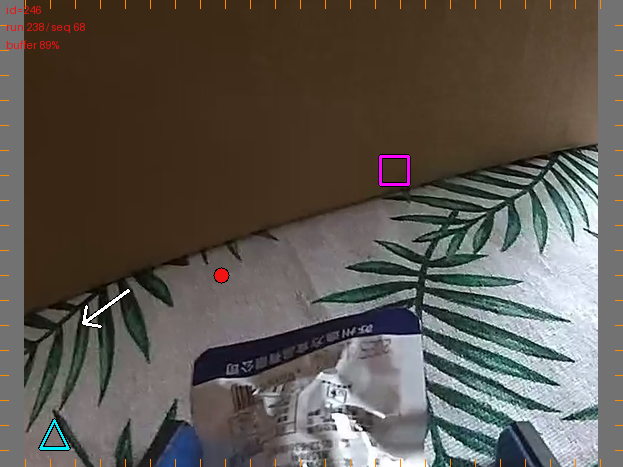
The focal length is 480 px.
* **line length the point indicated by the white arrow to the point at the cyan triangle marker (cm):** 4.1
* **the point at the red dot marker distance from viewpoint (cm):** 15.7
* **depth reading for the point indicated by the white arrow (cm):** 14.6
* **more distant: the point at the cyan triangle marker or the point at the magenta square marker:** point at the magenta square marker
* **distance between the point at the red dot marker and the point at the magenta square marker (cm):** 7.3
